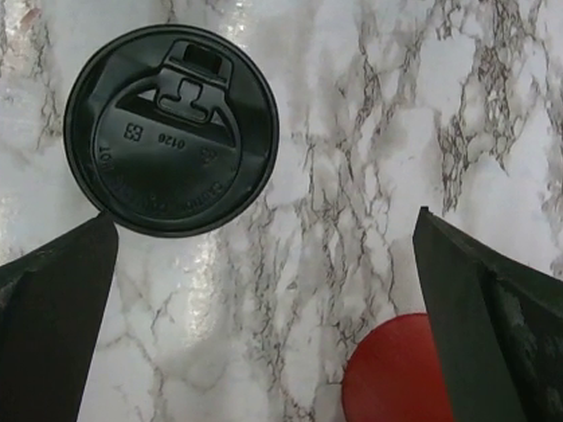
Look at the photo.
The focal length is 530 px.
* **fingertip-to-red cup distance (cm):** 20.9
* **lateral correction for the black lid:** left
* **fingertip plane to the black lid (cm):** 6.6
